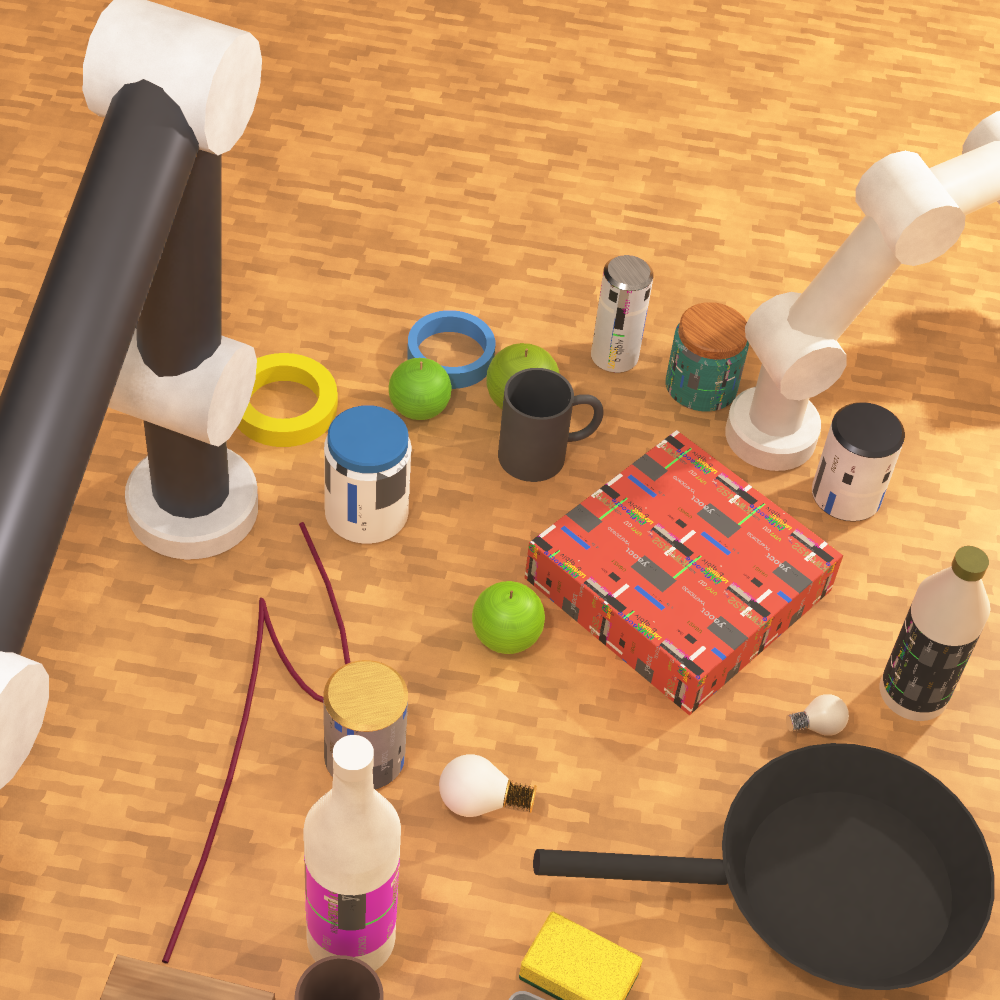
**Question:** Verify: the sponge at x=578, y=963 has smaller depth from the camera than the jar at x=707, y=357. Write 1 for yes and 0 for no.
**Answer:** 1

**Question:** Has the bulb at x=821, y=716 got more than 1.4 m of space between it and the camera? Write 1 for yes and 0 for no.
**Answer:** 1

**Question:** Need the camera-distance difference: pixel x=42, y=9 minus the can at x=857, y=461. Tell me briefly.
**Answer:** Pixel x=42, y=9 sits 0.5 m further back.

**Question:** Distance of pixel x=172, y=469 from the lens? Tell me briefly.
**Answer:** I'd say 1.8 m.

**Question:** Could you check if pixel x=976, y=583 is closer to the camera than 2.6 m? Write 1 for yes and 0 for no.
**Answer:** 1

